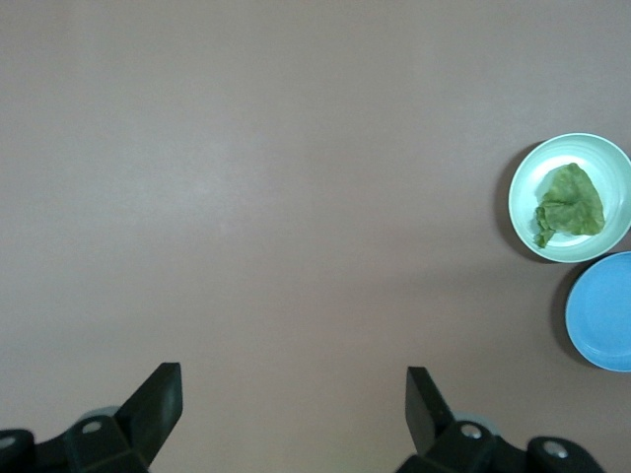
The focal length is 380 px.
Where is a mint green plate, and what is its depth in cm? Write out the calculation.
Location: (605, 163)
Opposite edges: (569, 134), (569, 261)
Size in the image = 261 - 134 = 127 px
True size ≈ 19.5 cm
Distance from the camera = focal length · true size / size in the image = 380 · 19.5 / 127 = 58.3 cm
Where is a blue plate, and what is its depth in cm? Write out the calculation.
Location: (598, 301)
Opposite edges: (598, 262), (598, 366)
Size in the image = 366 - 262 = 104 px
True size ≈ 17.0 cm
Distance from the camera = focal length · true size / size in the image = 380 · 17.0 / 104 = 62.1 cm
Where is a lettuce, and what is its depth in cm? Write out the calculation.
Location: (570, 207)
Opposite edges: (555, 172), (571, 234)
Size in the image = √((571 - 555)² + (234 - 172)²) = 64 px
True size ≈ 10.0 cm
Distance from the camera = focal length · true size / size in the image = 380 · 10.0 / 64 = 59.4 cm
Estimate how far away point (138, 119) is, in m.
0.600
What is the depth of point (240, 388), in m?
0.647
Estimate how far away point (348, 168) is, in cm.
60.4
